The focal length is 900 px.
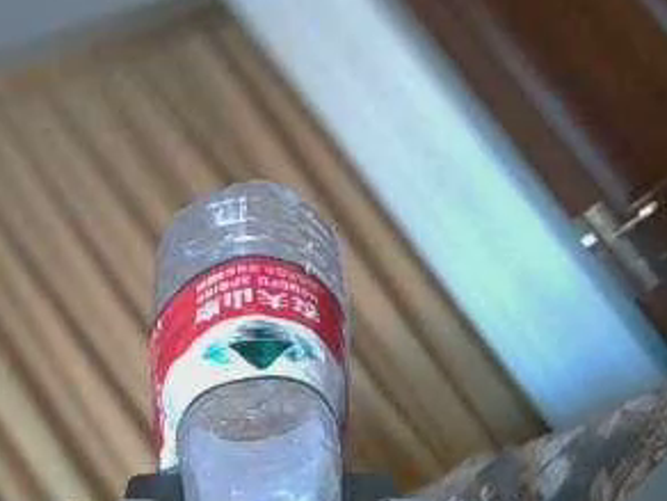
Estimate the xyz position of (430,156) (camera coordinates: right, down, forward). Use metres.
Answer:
(0.256, -0.252, 2.505)

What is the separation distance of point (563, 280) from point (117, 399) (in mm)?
1230

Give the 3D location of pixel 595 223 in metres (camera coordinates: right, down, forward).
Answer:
(0.616, -0.063, 2.250)

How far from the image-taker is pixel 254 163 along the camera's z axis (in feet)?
9.717

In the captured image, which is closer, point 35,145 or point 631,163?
point 631,163

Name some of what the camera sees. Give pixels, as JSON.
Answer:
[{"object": "bottle", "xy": [252, 332]}]

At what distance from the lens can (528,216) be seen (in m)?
2.356

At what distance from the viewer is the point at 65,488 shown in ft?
7.449

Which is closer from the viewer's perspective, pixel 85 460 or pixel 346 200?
pixel 85 460

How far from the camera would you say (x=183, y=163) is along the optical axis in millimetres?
2929

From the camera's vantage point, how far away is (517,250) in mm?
2433

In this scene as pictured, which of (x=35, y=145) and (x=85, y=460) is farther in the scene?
(x=35, y=145)

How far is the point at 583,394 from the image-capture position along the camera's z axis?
247.2 cm

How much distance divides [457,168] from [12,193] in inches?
50.35

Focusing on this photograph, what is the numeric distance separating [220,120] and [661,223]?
1.467 metres

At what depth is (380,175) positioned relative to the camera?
104.34 inches

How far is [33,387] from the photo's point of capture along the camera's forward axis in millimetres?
2352

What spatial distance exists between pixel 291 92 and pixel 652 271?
1.463 m
